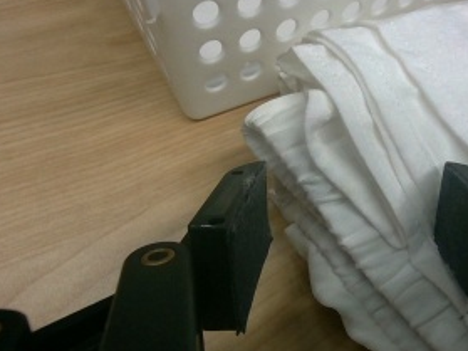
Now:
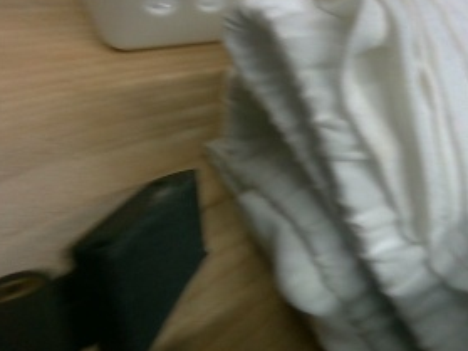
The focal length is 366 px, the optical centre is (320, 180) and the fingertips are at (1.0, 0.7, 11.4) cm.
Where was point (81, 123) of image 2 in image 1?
[177, 174]
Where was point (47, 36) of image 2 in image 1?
[154, 120]
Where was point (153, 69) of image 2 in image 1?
[220, 128]
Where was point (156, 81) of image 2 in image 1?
[223, 136]
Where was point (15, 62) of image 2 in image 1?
[138, 142]
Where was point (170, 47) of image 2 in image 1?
[229, 110]
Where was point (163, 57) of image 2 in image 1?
[226, 118]
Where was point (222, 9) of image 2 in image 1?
[260, 75]
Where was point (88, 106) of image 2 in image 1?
[180, 162]
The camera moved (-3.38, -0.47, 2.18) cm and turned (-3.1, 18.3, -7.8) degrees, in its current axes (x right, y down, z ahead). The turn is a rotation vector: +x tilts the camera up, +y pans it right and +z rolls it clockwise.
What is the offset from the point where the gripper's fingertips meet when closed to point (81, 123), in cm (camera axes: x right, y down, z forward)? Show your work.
Same point in image 1: (177, 174)
Lens distortion: small
Without the rotation = (177, 174) rotated by (3.1, -18.3, 7.8) degrees = (20, 118)
Shift in x = 20 − 81 = -61 px
Pixels from centre = 20 − 320 = -300 px
Depth = (focal length × move right − pixels from centre × move ahead) ÷ shift = (366 × (-3.38) − (-300) × 2.18) ÷ (-61) = (-1237.08 − (-654)) ÷ (-61) = -583.08 ÷ (-61) = 9.6 cm
Right of the camera = (x − centre x) × depth ÷ focal length = (81 − 320) × 9.6 ÷ 366 = -6.3 cm
Down from the camera = (y − centre y) × depth ÷ focal length = (123 − 180) × 9.6 ÷ 366 = -1.5 cm
From the fingertips = (right, down, depth) − fingertips = (-6.3, -1.5, 9.6) − (1.0, 0.7, 11.4) = (-7.3, -2.2, -1.8) cm
Is that point where the fingertips would close? no
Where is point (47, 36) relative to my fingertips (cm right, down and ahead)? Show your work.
Same point in image 1: (154, 120)
Lens distortion: small
Without the rotation = (154, 120) rotated by (3.1, -18.3, 7.8) degrees = (-6, 46)
Shift in x = -6 − 47 = -53 px
Pixels from centre = -6 − 320 = -326 px
Depth = (focal length × move right − pixels from centre × move ahead) ÷ shift = (366 × (-3.38) − (-326) × 2.18) ÷ (-53) = (-1237.08 − (-710.68)) ÷ (-53) = -526.4 ÷ (-53) = 9.9 cm
Right of the camera = (x − centre x) × depth ÷ focal length = (47 − 320) × 9.9 ÷ 366 = -7.4 cm
Down from the camera = (y − centre y) × depth ÷ focal length = (36 − 180) × 9.9 ÷ 366 = -3.9 cm
From the fingertips = (right, down, depth) − fingertips = (-7.4, -3.9, 9.9) − (1.0, 0.7, 11.4) = (-8.4, -4.6, -1.5) cm
Is that point where the fingertips would close? no
